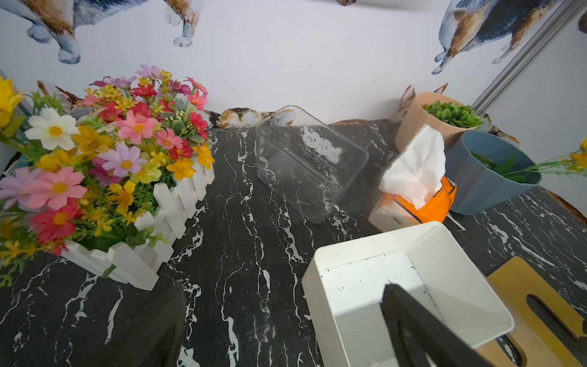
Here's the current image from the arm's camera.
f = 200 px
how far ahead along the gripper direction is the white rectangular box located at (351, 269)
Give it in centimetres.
~17.6 centimeters

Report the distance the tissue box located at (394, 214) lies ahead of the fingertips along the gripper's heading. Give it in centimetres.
~22.7 centimeters

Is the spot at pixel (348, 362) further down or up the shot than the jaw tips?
down

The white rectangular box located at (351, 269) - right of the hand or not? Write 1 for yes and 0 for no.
1

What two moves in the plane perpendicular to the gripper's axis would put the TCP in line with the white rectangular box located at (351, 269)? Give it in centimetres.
right by 10.6 centimeters, down by 18.9 centimeters

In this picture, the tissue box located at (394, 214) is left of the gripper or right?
right

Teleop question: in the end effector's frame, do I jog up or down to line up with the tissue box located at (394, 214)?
down

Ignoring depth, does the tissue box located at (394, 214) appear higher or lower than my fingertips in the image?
higher

